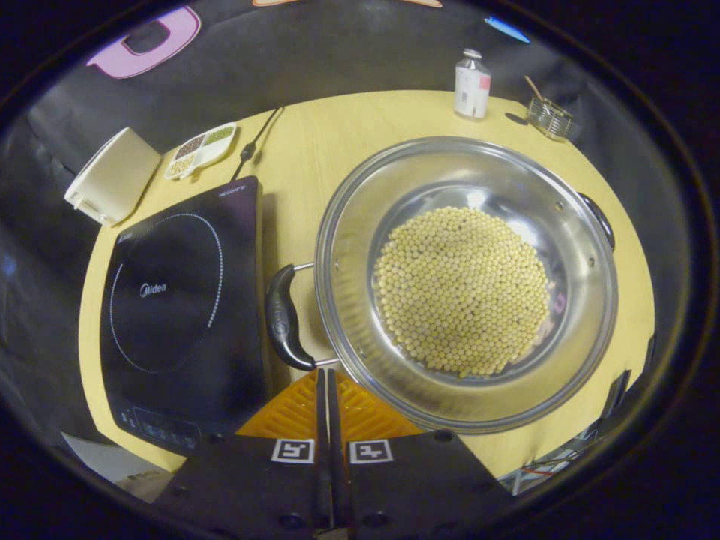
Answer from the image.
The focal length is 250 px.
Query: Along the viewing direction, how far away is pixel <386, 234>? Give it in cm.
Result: It's about 24.0 cm away.
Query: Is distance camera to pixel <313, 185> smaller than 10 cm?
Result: No
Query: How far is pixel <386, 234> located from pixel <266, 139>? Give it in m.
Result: Close to 0.322 m.
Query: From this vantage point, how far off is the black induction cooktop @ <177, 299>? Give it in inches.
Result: The black induction cooktop @ <177, 299> sits about 7.0 in away.
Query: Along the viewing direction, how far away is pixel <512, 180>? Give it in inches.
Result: Maybe 8.1 in.
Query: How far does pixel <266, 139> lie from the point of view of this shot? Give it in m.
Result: The camera is 0.356 m from pixel <266, 139>.
